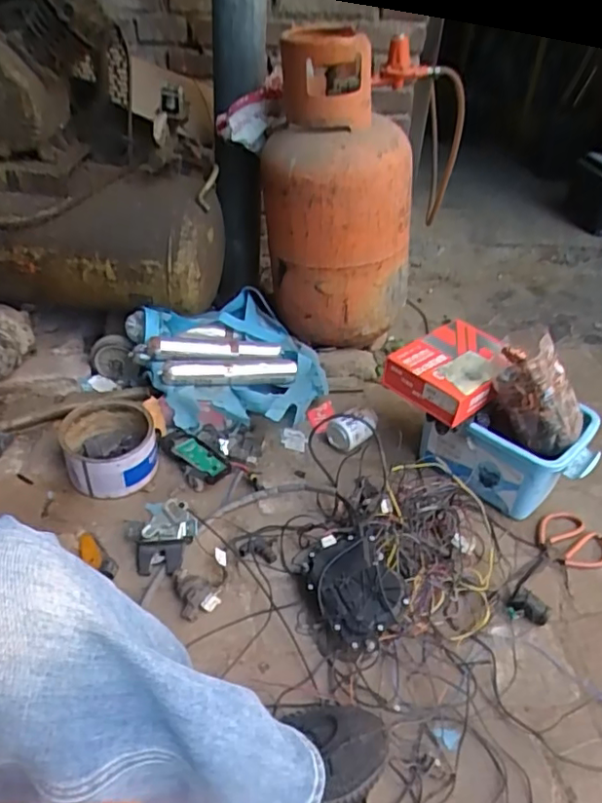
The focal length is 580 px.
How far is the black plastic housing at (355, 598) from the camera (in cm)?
81.6
